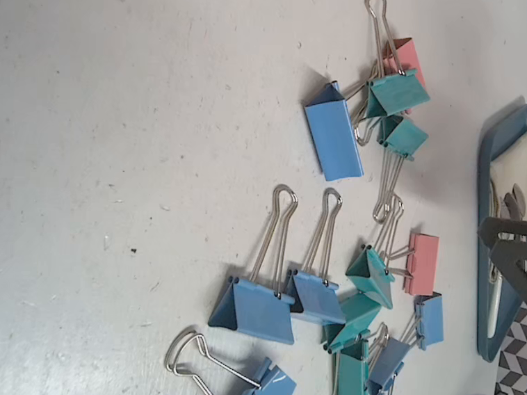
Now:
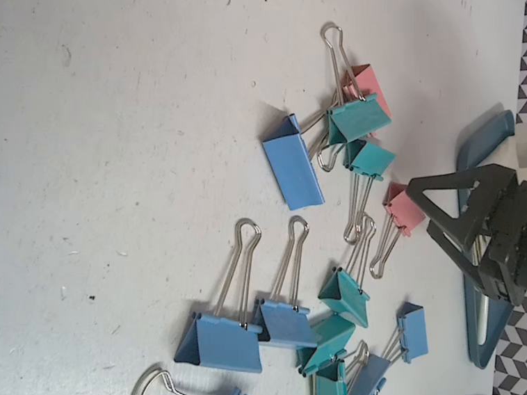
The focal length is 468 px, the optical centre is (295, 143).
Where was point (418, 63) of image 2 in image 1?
[451, 46]
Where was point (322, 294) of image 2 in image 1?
[350, 271]
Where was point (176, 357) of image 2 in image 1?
[211, 320]
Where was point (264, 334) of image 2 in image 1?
[297, 305]
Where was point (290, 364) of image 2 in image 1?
[315, 340]
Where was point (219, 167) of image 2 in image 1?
[261, 129]
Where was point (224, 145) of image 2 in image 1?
[267, 106]
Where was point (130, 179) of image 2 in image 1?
[176, 130]
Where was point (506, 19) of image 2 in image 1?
out of view
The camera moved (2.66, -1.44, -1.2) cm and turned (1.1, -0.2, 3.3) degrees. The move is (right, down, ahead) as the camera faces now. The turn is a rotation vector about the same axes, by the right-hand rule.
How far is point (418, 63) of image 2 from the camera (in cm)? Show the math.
Same point in image 1: (451, 46)
Lens distortion: small
With the camera's turn undone = (451, 46) rotated by (-1.1, 0.2, -3.3) degrees = (447, 46)
Disparity in x = 447 - 418 = 29 px
Pixels from centre = 447 - 295 = 152 px
Depth = (focal length * move right - pixels from centre * move ahead) / disparity = (468 * 2.66 - 152 * (-1.2)) / 29 = (1244.88 - (-182.4)) / 29 = 1427.28 / 29 = 49.2 cm
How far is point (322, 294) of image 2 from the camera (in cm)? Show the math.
Same point in image 1: (350, 271)
Lens distortion: small, but non-square pixels can throw off triangulation
Estimated depth: about 35.6 cm
